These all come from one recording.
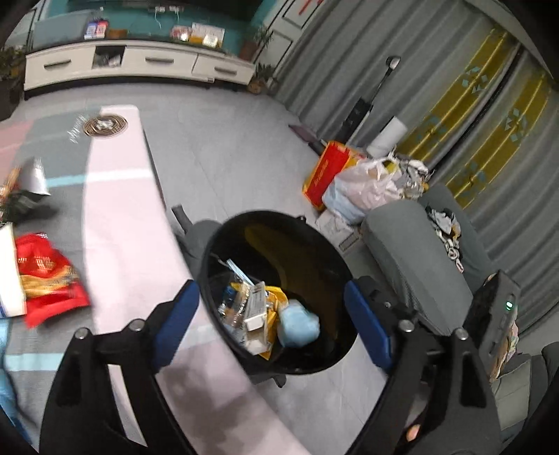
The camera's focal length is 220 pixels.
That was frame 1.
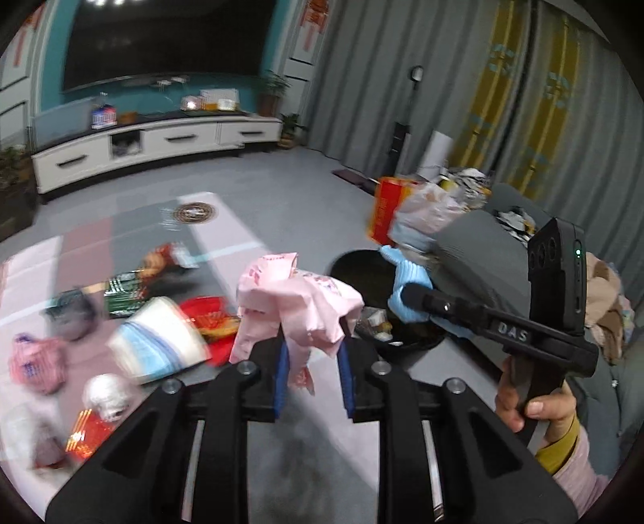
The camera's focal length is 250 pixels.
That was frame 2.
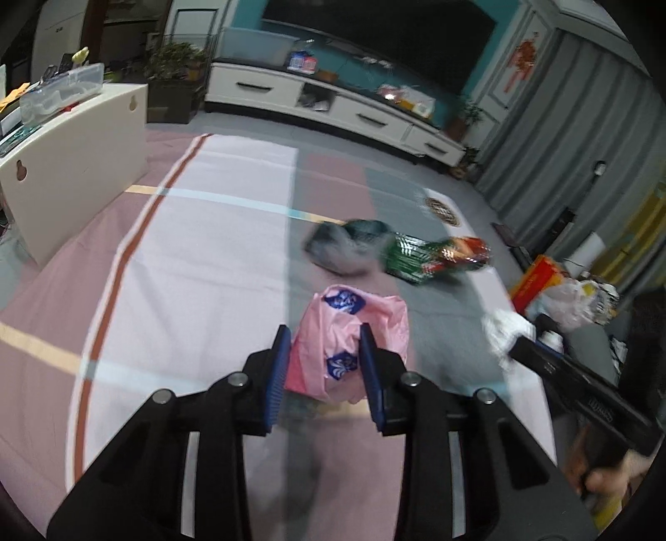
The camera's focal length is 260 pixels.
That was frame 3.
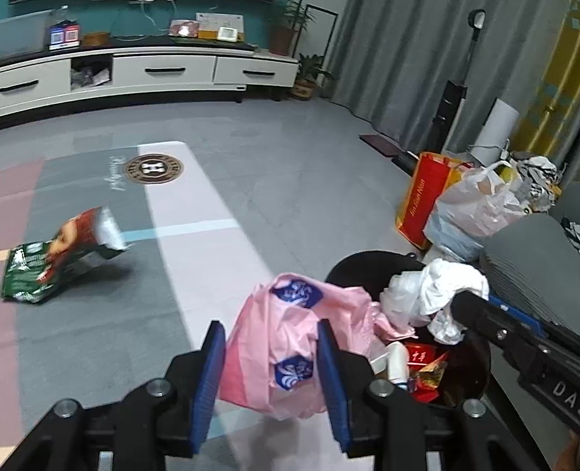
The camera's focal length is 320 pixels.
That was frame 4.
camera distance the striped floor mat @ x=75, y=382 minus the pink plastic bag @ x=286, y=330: 0.066 m
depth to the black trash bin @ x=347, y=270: 0.362 m
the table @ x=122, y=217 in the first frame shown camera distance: 0.194 m
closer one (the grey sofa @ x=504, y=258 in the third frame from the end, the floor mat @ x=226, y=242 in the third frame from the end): The floor mat
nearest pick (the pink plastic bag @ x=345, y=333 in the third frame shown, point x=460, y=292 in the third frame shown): The pink plastic bag @ x=345, y=333 in the third frame shown
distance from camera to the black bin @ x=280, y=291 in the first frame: 0.393 m
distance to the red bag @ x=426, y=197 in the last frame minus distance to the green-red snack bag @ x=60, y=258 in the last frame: 0.911 m
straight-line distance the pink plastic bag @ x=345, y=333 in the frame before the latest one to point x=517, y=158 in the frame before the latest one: 2.754 m
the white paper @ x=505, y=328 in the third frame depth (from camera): 0.142 m
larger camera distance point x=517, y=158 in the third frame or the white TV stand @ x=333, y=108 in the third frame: Point x=517, y=158 in the third frame
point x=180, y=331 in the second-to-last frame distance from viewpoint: 0.165 m
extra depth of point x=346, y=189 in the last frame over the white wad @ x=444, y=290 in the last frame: 1.245 m
